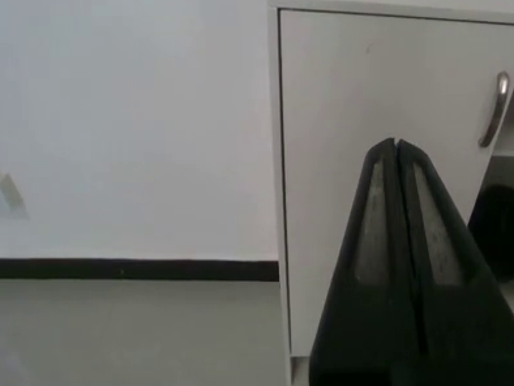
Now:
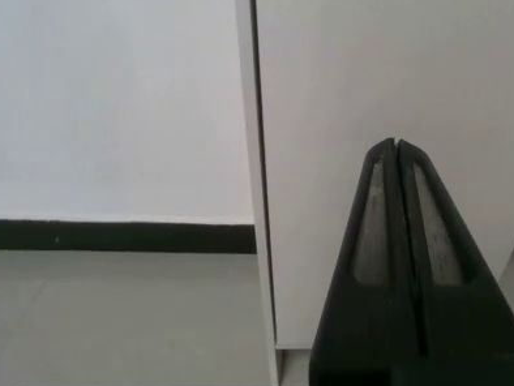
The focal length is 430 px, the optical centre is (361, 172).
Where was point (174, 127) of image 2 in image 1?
[216, 195]
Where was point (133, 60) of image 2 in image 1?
[191, 154]
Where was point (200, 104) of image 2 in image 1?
[236, 181]
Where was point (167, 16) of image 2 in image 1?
[217, 128]
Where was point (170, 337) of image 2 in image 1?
[213, 344]
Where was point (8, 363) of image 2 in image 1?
[100, 364]
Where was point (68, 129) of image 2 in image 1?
[139, 198]
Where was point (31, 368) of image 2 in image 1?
[117, 368]
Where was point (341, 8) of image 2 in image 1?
[340, 192]
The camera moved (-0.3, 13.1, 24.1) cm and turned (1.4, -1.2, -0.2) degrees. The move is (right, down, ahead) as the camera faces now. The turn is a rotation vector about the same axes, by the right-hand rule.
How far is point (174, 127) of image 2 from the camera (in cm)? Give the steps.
Same point in image 1: (216, 195)
Lens distortion: small
Corrected for the turn = (216, 195) rotated by (-1.4, 1.2, 0.2) degrees = (226, 205)
Disparity in y = 205 − 127 = 78 px
Pixels from centre = 205 − 172 = 33 px
Depth = (focal length × move down − pixels from centre × move ahead) ÷ disparity = (430 × 13.1 − 33 × 24.1) ÷ 78 = (5633 − 795.3) ÷ 78 = 4837.7 ÷ 78 = 62.0 cm
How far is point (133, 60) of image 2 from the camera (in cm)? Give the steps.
Same point in image 1: (191, 154)
Lens distortion: small
Corrected for the turn = (191, 154) rotated by (-1.4, 1.2, 0.2) degrees = (201, 164)
Disparity in y = 164 − 60 = 104 px
Pixels from centre = 164 − 172 = -8 px
Depth = (focal length × move down − pixels from centre × move ahead) ÷ disparity = (430 × 13.1 − (-8) × 24.1) ÷ 104 = (5633 − (-192.8)) ÷ 104 = 5825.8 ÷ 104 = 56.0 cm
